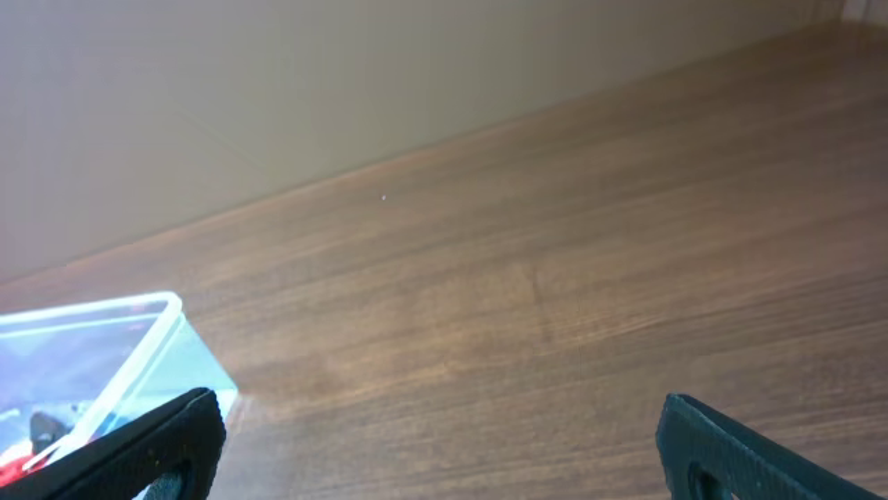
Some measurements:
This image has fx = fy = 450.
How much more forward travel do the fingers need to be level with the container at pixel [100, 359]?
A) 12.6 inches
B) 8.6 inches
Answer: B)
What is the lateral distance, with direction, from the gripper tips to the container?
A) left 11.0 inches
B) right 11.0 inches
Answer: A)
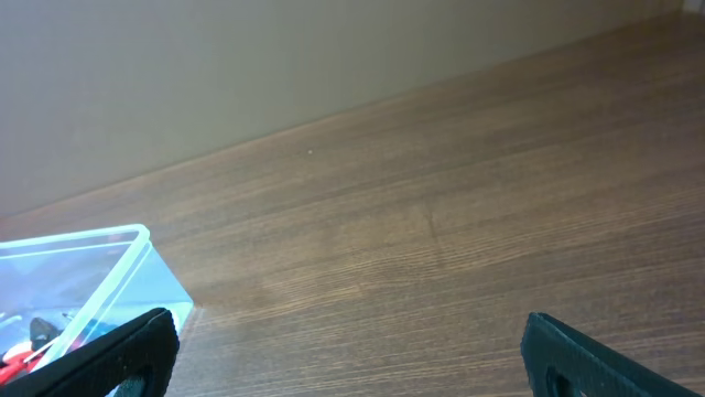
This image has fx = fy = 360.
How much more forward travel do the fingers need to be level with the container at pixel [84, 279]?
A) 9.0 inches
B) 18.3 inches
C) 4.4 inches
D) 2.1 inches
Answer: A)
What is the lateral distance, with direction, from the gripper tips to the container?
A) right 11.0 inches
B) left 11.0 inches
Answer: B)
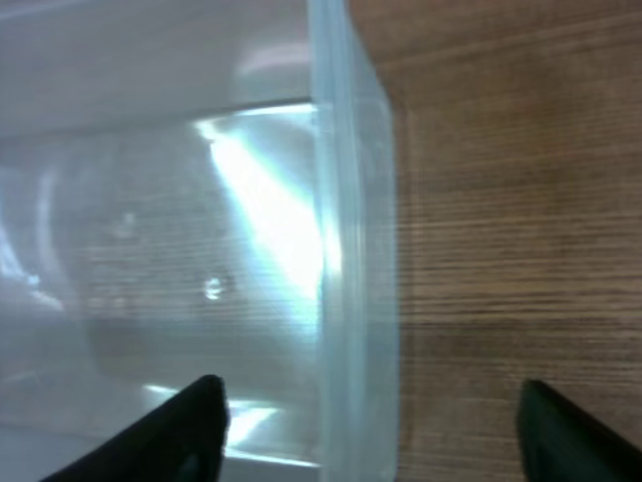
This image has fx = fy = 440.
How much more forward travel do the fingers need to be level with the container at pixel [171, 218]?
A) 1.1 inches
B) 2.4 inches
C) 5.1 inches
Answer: C)
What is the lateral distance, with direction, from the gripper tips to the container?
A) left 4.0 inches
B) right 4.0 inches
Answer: A)
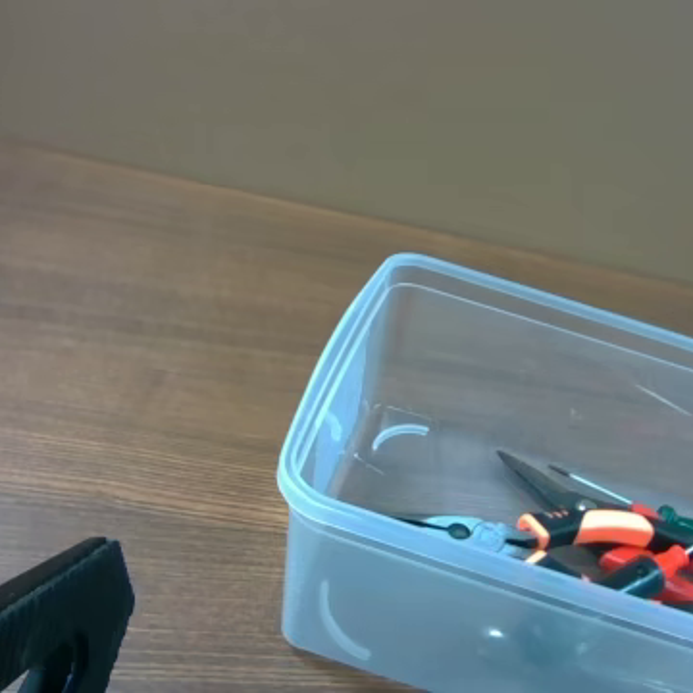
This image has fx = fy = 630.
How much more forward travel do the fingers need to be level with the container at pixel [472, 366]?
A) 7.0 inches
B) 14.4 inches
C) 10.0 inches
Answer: C)
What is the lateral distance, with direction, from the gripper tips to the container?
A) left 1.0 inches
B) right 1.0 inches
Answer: B)
